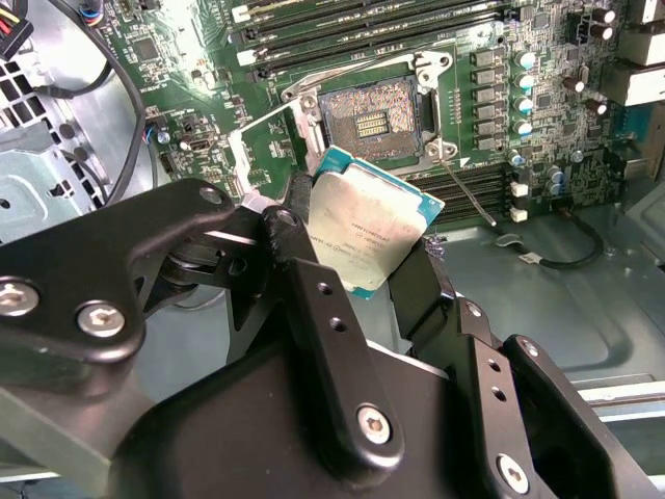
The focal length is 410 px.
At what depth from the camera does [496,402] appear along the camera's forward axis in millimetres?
82

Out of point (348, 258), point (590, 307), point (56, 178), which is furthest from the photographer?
point (590, 307)

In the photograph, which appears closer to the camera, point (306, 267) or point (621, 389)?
point (306, 267)

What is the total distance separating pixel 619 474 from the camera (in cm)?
7.9

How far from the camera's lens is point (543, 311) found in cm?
23.2

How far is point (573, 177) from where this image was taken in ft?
0.91

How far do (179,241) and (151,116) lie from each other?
0.21 m

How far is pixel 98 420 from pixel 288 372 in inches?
1.16

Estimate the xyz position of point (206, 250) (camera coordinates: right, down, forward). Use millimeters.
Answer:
(-32, 1, 105)

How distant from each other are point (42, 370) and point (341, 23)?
22.6cm

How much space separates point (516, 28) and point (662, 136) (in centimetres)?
10.5

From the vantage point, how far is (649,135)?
0.24m

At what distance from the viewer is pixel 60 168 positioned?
200mm

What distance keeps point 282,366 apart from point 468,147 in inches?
9.23

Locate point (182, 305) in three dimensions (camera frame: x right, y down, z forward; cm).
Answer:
(-10.9, 4.3, 30.2)

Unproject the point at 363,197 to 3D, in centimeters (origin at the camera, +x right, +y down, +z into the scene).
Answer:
(1.1, -1.7, 13.7)

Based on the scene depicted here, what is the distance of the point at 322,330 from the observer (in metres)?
0.08

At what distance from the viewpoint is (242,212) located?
118 mm

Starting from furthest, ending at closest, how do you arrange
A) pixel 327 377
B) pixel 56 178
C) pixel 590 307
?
1. pixel 590 307
2. pixel 56 178
3. pixel 327 377

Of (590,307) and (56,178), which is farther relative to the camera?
(590,307)

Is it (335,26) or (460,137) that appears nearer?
(335,26)

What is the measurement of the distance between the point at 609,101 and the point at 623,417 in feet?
0.60

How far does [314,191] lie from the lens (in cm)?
13.7
